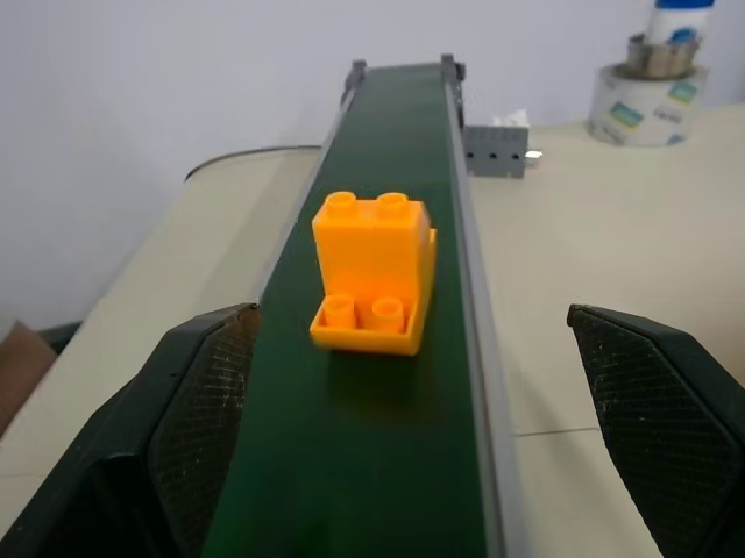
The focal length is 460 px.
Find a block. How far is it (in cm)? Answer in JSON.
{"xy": [373, 276], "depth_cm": 13.8}
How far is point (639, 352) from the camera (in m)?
0.08
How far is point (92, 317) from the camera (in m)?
0.32
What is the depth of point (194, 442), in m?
0.07
